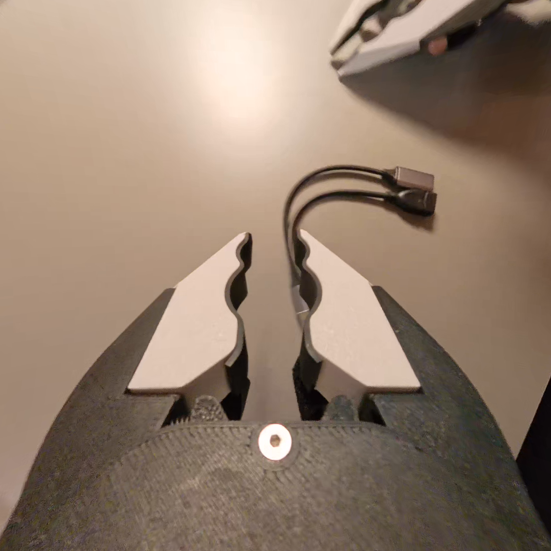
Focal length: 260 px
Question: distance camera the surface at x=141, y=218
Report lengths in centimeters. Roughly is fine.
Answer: 21 cm.

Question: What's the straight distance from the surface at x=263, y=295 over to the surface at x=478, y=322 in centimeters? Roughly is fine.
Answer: Just about 17 cm.

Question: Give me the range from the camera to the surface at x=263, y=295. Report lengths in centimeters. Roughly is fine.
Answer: The depth is 21 cm.

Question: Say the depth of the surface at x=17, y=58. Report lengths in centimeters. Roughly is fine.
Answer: 22 cm from the camera.

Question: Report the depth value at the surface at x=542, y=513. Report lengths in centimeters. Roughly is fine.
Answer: About 20 cm from the camera.

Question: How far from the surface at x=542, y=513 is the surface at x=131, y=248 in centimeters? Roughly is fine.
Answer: They're about 36 cm apart.

